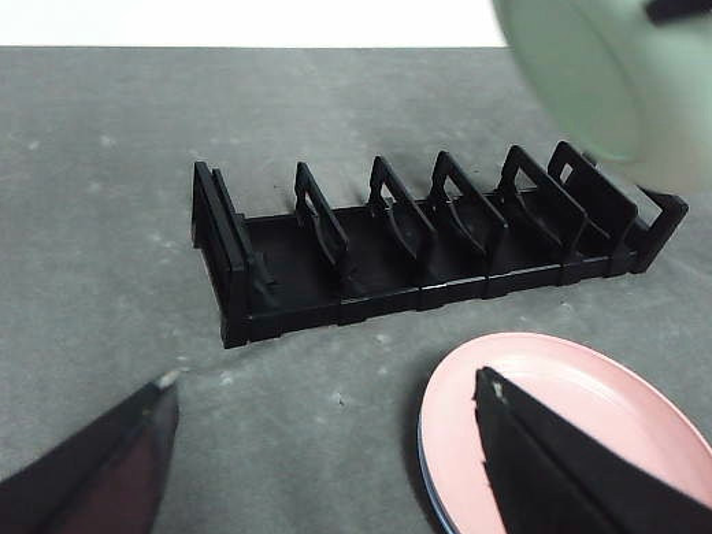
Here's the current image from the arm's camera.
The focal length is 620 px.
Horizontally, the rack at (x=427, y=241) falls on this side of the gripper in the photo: right
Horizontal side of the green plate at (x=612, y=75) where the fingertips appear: left
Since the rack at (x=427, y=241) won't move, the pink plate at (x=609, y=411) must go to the left in the image to meet it.
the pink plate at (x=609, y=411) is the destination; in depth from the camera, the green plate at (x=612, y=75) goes farther
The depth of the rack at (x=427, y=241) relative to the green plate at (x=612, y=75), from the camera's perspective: farther.
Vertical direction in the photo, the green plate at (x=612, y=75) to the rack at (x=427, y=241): down.
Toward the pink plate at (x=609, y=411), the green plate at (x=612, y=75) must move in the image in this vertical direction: down.
